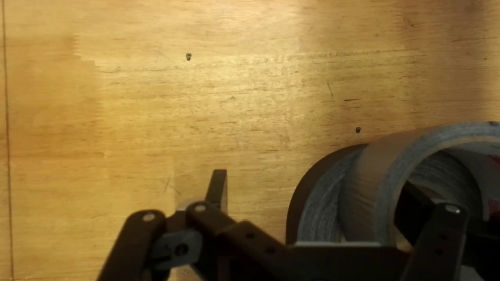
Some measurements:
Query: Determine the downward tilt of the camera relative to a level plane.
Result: about 87 deg
